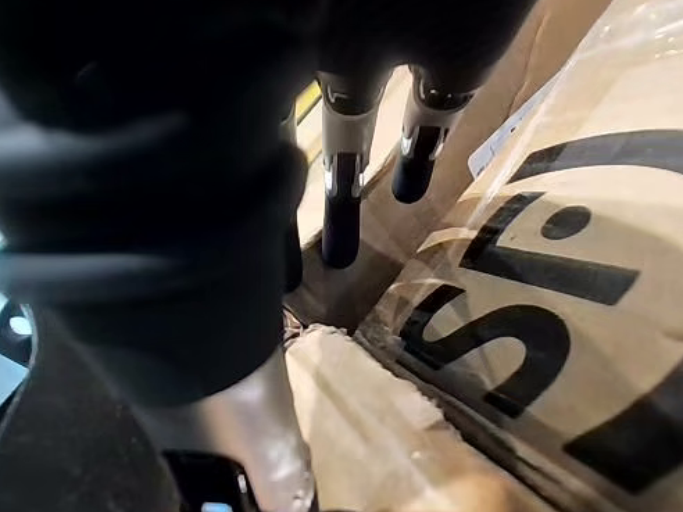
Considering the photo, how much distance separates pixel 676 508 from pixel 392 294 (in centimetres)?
10.0

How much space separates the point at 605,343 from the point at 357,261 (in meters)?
0.098

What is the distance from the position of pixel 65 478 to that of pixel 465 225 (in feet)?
0.452

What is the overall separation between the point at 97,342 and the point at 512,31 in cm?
8.8

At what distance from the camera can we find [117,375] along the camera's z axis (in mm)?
63

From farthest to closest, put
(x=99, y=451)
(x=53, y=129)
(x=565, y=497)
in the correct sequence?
(x=565, y=497) → (x=99, y=451) → (x=53, y=129)

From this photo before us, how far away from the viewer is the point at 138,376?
6.3cm

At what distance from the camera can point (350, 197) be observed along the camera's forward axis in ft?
0.512

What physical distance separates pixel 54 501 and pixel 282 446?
0.039 m

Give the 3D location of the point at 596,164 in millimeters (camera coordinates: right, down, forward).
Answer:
(79, -28, 137)

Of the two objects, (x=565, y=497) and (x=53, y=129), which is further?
(x=565, y=497)

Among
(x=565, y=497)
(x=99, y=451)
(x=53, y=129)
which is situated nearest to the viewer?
(x=53, y=129)

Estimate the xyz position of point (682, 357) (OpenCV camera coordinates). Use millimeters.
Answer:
(77, 23, 98)

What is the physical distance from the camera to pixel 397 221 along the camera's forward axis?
0.198 meters

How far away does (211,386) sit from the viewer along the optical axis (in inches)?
2.62

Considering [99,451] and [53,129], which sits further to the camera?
[99,451]

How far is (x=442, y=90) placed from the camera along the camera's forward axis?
10.5cm

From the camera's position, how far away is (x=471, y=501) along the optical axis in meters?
0.094

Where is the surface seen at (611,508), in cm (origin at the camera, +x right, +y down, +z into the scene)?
(5.7, 5.4, 9.0)

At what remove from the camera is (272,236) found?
0.203ft

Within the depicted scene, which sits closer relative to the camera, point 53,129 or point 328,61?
point 53,129

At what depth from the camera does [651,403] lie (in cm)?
9.7

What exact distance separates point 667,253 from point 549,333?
1.35 inches
